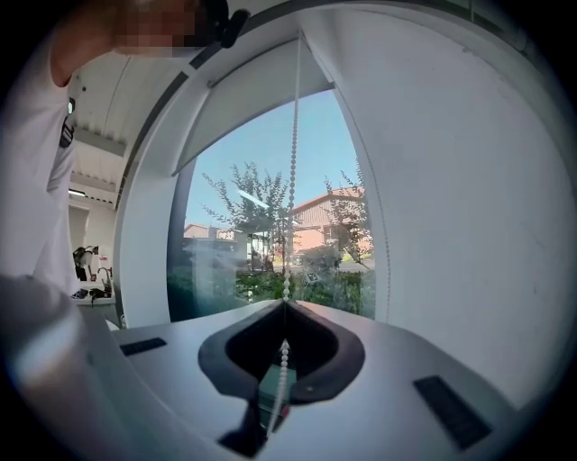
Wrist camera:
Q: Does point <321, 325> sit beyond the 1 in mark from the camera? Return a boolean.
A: True
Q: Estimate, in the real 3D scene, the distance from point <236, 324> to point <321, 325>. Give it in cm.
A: 4.6 cm.
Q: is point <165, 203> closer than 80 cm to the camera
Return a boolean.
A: True
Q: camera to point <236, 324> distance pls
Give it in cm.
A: 6.3 cm.
